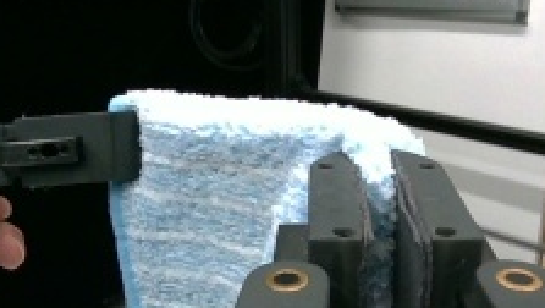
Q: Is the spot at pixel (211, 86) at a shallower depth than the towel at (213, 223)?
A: no
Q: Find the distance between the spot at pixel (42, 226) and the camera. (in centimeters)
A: 146.6 centimeters
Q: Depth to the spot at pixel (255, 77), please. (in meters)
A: 1.682 meters
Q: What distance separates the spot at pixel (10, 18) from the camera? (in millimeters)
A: 1200 millimeters
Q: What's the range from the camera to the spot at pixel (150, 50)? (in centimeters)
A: 144.4 centimeters
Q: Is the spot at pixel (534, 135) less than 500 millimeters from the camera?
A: no
